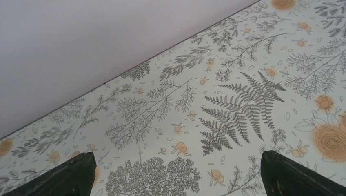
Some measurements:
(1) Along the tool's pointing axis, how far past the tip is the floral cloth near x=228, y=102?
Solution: 16.9 cm
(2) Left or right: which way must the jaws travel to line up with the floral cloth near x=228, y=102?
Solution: Right
